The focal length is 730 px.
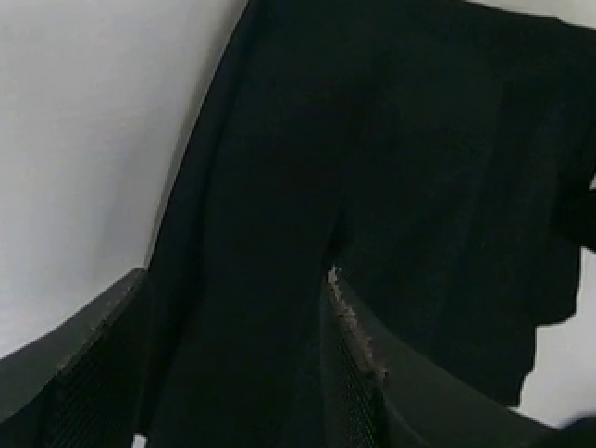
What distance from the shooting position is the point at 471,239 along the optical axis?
333 mm

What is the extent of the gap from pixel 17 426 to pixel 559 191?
1.122 ft

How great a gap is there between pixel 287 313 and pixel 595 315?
0.28m

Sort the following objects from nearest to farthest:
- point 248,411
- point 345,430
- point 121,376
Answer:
point 345,430 < point 121,376 < point 248,411

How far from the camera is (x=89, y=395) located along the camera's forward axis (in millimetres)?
94

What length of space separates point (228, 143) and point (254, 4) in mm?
54

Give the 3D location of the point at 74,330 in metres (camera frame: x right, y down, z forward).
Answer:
(-0.034, 0.016, 0.109)

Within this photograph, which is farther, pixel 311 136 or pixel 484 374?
pixel 484 374

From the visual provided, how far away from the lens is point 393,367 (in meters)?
0.10

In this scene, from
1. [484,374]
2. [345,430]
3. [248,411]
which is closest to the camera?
[345,430]

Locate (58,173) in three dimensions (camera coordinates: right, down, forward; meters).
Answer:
(-0.091, -0.019, 0.270)

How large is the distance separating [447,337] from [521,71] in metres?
0.12

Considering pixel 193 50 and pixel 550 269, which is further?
pixel 550 269

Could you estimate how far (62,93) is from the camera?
0.26 meters

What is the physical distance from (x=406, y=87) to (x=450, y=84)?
0.072 feet

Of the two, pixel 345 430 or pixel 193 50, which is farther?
pixel 193 50

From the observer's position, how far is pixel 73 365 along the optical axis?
93 millimetres

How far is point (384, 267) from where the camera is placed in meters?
0.30

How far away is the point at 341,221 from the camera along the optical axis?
284mm

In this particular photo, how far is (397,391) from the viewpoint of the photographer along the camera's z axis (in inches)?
3.43

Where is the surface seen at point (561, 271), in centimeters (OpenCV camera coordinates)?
(14.2, 2.5, 40.1)

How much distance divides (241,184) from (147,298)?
142 mm

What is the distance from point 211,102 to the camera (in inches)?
11.04
